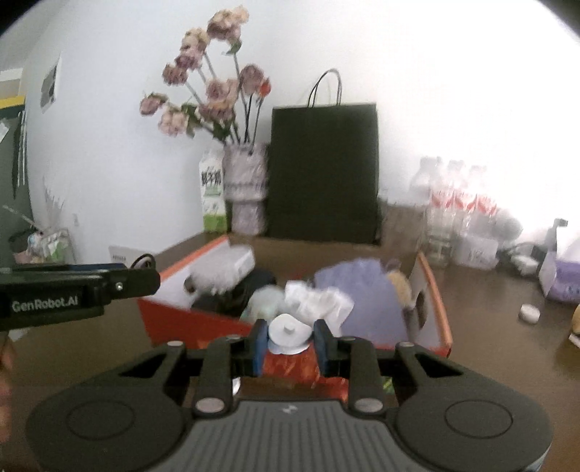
> Along the viewing direction, how far away is the orange box @ column 203, row 320 (inches)?
9.7
> The crumpled white paper @ column 319, row 300 is how far from the camera (inches)?
11.4
> At what distance from the camera does the surface at column 360, row 323 appear (inches)?
11.2
> I need to know if the brown desk @ column 489, row 327 is closer than 21 in to the camera. Reply YES or NO.
YES
